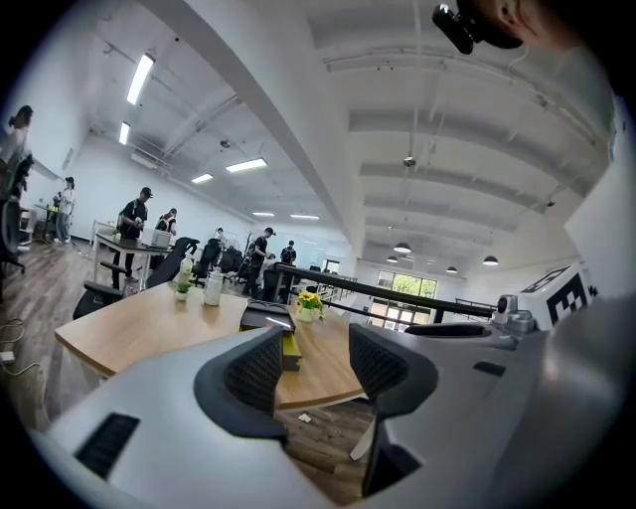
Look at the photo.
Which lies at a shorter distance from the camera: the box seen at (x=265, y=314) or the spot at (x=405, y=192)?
The box seen at (x=265, y=314)
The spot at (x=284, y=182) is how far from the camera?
Approximately 15.0ft
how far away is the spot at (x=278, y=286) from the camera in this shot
Approximately 5.2ft
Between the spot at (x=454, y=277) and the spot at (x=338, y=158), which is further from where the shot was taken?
The spot at (x=454, y=277)
